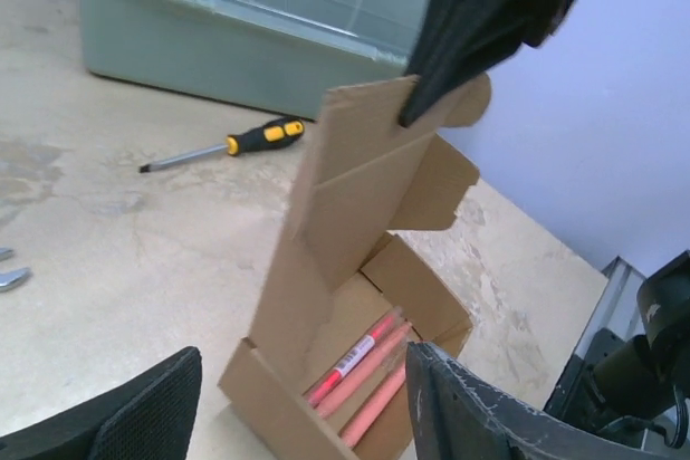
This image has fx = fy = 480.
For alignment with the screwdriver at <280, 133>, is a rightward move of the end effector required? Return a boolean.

false

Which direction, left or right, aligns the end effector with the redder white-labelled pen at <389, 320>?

right

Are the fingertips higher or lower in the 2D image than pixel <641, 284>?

lower

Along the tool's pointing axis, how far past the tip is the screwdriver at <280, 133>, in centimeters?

37.2 cm

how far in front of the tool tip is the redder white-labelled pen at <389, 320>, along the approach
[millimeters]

156 mm

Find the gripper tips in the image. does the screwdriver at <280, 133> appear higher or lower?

higher

